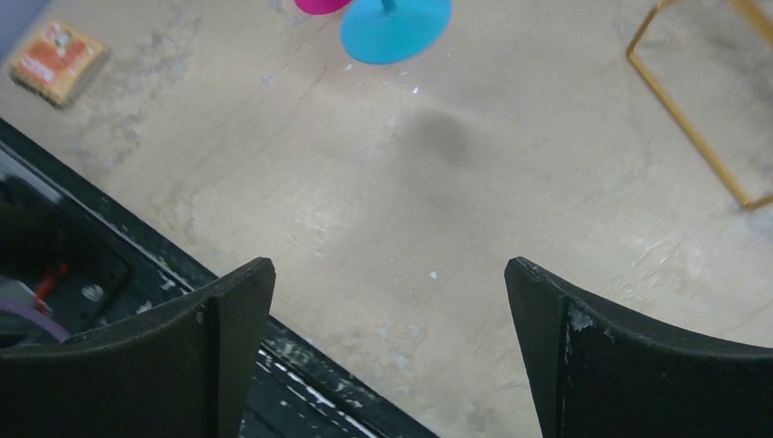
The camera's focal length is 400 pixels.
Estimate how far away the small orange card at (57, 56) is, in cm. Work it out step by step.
Actual span ≈ 8.3 cm
Endpoints: (33, 90), (77, 30)
Span in pixels = √((77 − 33)² + (90 − 30)²) = 74 px
Depth = focal length × actual span / span in pixels = 400 × 8.3 / 74 = 44.9 cm
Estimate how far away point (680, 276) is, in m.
0.274
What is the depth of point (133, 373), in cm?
6.9
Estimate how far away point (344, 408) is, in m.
0.295
